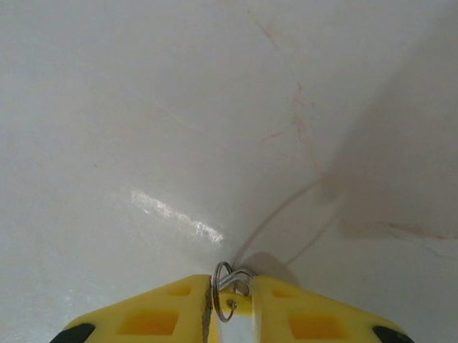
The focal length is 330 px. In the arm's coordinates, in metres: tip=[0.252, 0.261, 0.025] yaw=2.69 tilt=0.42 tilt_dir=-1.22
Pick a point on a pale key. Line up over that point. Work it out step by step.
Pale key: pixel (238, 340)
Going straight down, the gripper lands at: (244, 270)
Gap right in the picture ≈ -0.003 m
Gap up in the picture ≈ -0.027 m
Picture right, in the arm's axes = (cos(yaw), sin(yaw)) = (cos(2.69), sin(2.69)) = (-0.900, 0.436)
Picture up, in the arm's axes = (-sin(yaw), cos(yaw)) = (-0.436, -0.900)
Move = gap right × picture right + gap up × picture up = -0.003 × (-0.900, 0.436) + (-0.027) × (-0.436, -0.900) = (0.014, 0.023) m
Goal = tip + move = (0.252, 0.261) + (0.014, 0.023) = (0.266, 0.284) m
Length of the move = √(0.014² + 0.023²) = 0.027 m
Lined up before the move (within 0.02 m)? 0.027 ≥ 0.02, so no
